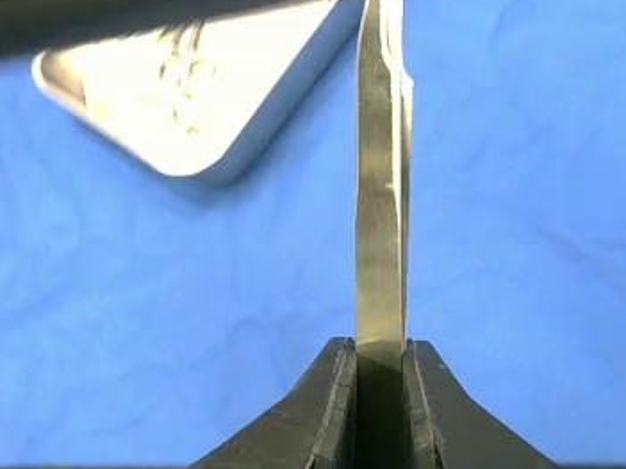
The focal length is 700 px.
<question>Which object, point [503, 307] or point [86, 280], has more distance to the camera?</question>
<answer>point [86, 280]</answer>
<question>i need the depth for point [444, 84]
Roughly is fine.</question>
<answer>0.41 m</answer>
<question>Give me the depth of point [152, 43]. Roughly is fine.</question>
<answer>0.49 m</answer>
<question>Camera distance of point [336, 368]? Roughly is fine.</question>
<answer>0.12 m</answer>
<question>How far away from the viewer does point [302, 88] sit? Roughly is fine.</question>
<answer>0.42 m</answer>
